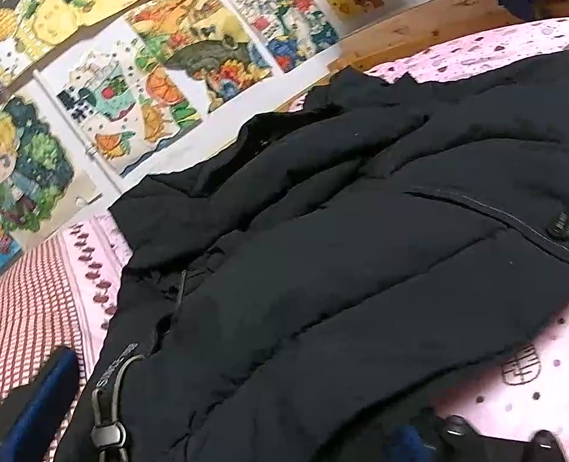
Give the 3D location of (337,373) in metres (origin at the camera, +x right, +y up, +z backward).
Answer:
(0.018, -0.046, -0.112)

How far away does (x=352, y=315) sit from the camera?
134 mm

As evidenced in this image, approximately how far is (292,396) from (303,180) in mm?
274

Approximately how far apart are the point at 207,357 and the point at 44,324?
0.28 meters

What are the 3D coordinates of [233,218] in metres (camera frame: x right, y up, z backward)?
(-0.052, 0.013, -0.372)

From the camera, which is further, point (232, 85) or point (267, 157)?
point (232, 85)

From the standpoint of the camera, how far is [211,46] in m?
0.87

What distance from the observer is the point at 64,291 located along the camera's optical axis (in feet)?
1.22

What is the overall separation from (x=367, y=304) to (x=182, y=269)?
0.882 feet

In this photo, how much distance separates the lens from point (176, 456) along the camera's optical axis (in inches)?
4.05

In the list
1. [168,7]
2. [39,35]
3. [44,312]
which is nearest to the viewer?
[44,312]

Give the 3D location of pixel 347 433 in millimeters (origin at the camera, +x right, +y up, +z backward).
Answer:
(22, -62, -99)

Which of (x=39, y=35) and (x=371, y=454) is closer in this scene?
(x=371, y=454)

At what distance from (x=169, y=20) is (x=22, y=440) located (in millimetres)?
992

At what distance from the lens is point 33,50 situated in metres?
0.66

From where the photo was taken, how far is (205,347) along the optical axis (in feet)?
0.48

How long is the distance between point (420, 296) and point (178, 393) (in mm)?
102

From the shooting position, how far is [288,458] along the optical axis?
0.313ft

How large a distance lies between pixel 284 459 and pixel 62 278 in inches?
15.94

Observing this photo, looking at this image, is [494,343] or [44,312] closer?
[494,343]

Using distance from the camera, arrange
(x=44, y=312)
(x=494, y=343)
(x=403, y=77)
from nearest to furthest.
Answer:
(x=494, y=343)
(x=44, y=312)
(x=403, y=77)

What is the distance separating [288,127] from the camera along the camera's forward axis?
499 millimetres

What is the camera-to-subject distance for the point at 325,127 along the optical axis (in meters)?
0.41
